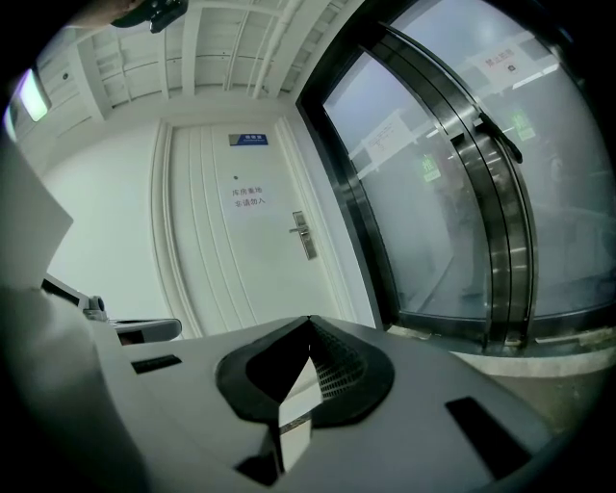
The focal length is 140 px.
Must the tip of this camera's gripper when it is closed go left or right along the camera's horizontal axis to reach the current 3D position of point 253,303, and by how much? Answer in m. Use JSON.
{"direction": "left", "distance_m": 0.306}

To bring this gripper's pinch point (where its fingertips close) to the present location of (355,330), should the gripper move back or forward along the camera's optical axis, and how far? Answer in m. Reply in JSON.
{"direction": "back", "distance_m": 0.024}

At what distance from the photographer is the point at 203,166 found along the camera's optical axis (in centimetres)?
72.2

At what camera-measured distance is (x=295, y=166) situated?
3.195ft

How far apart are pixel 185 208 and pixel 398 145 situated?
4.224ft

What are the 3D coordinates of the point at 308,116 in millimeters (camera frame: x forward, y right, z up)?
(1077, -12, 1198)

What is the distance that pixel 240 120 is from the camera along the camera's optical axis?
85.8cm

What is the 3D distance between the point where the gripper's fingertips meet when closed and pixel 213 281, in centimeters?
77.0

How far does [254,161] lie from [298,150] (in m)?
0.356

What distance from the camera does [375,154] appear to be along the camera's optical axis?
32.68 inches

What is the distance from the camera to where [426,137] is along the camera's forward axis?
53.2 centimetres

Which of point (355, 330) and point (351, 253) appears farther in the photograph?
point (351, 253)

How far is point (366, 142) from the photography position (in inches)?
33.47

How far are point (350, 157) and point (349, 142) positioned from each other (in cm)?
12.3

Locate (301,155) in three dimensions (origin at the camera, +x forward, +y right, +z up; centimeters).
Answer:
(100.9, -6.2, 70.3)

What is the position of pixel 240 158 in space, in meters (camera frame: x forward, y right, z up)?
(0.838, -0.470, 0.597)

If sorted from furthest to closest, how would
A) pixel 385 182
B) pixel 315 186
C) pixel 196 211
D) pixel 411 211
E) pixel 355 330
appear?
pixel 315 186 → pixel 385 182 → pixel 411 211 → pixel 196 211 → pixel 355 330

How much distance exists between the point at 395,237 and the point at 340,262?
421mm

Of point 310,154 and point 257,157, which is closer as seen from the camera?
point 257,157

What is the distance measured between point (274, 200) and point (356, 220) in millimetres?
614

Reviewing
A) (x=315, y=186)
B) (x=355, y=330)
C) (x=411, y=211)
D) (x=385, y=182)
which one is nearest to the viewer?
(x=355, y=330)

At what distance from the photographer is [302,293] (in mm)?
891

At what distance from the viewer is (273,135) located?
984 mm

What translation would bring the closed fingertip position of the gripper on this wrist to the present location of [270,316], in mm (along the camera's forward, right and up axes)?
(673, -217, -349)

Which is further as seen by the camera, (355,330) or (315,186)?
(315,186)

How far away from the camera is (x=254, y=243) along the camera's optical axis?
81.1cm

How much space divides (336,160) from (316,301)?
111.0cm
